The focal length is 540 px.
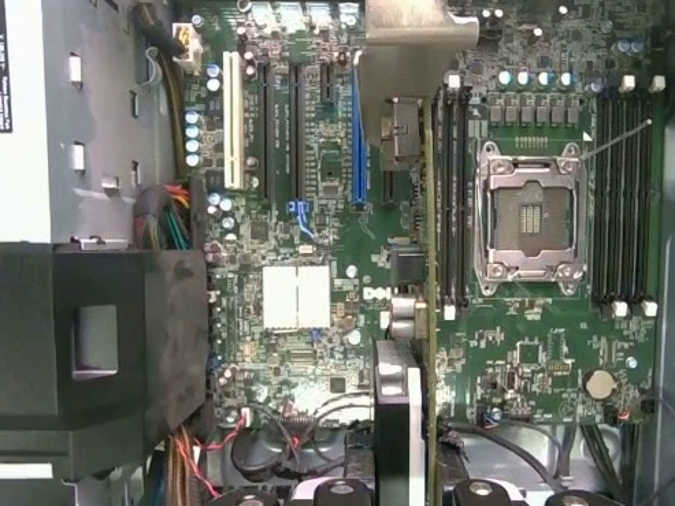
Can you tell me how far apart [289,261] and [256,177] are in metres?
0.060

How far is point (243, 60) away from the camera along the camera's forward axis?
1.183 ft

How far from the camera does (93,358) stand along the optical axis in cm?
24.0

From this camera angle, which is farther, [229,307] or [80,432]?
[229,307]

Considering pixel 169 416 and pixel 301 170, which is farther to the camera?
pixel 301 170

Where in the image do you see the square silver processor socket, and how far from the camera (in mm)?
(531, 227), 357 mm

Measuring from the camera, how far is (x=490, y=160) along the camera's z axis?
1.167 ft

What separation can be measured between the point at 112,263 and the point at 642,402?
13.51 inches

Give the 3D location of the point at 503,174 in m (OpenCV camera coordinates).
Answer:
(0.111, -0.052, 0.356)

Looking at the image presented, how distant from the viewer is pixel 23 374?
0.225 m

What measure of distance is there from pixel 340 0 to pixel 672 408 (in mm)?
348

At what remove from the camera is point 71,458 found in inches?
9.15

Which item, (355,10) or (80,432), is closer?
(80,432)

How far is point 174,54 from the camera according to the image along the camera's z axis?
1.061 feet

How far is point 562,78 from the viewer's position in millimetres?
349

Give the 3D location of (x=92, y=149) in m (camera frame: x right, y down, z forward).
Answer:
(-0.114, -0.048, 0.263)

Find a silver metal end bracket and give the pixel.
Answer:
(411, 32)

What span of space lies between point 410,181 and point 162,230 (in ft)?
0.519

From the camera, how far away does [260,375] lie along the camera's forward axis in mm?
369
